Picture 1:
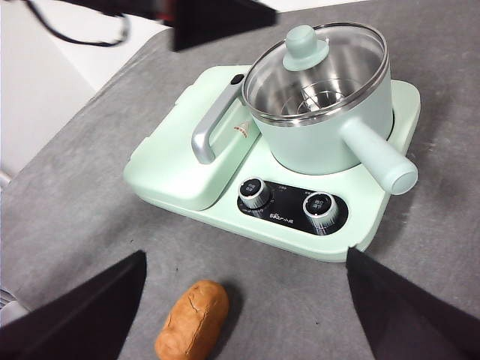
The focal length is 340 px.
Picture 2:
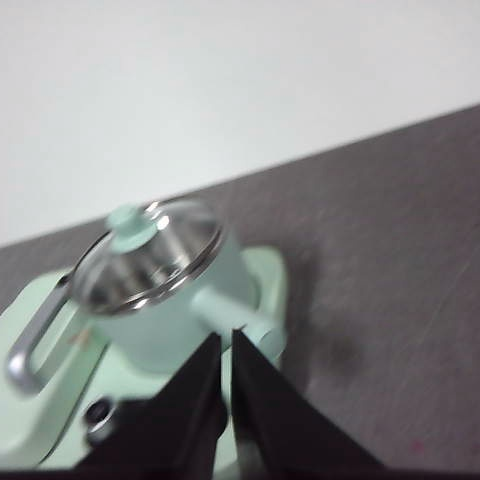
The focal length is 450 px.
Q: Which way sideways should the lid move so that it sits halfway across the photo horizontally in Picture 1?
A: left
